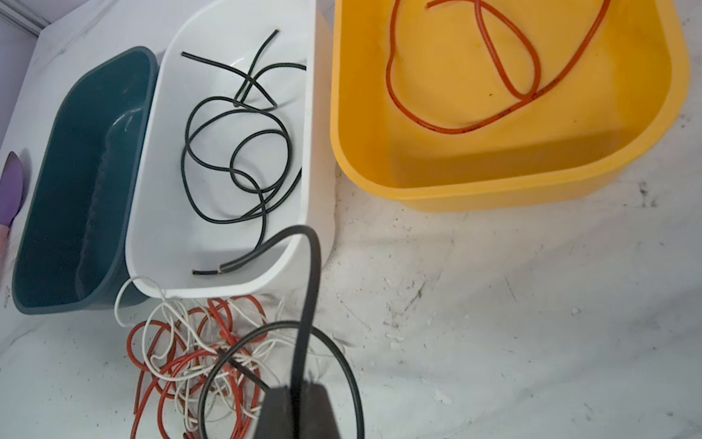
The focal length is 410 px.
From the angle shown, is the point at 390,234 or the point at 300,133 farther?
the point at 300,133

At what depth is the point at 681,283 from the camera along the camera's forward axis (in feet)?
0.725

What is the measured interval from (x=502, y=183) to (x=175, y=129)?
28.0 centimetres

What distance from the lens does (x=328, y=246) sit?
28.0cm

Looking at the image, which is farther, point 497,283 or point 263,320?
point 263,320

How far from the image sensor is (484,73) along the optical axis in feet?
0.929

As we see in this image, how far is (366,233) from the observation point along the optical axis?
29.1 centimetres

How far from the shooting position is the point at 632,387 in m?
0.219

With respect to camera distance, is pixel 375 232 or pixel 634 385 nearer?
pixel 634 385

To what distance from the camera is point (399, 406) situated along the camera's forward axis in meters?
0.256

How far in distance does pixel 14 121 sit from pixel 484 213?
0.746 metres

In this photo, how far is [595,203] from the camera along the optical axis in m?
0.243

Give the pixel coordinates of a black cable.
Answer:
(310,299)

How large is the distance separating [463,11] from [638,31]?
117mm

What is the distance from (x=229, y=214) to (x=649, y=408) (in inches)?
11.20

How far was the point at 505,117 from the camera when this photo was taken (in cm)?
27.0

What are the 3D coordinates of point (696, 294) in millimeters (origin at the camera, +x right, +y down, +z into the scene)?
(156, 30, 218)

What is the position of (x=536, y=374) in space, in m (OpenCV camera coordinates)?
(0.092, 0.072, 0.234)
